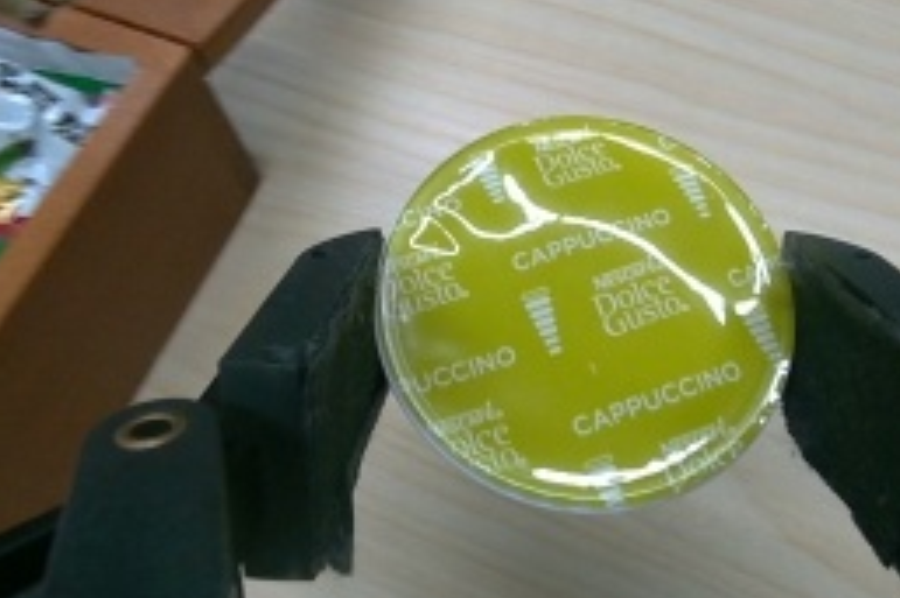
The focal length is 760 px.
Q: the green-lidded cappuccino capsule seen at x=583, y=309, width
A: Around 4.5 cm across.
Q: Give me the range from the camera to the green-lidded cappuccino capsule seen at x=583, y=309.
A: It's 8.0 cm away.
